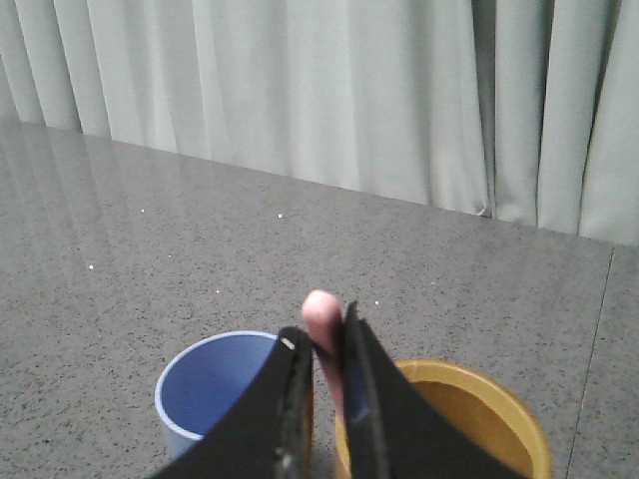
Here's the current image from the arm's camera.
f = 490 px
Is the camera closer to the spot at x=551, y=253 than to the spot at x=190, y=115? Yes
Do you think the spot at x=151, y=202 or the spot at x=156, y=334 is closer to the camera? The spot at x=156, y=334
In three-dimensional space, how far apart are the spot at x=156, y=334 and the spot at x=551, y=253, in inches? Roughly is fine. Roughly 18 inches
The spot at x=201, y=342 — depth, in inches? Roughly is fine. Roughly 11 inches
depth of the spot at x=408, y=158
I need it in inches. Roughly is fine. Roughly 28 inches
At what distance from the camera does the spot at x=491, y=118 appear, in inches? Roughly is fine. Roughly 25 inches
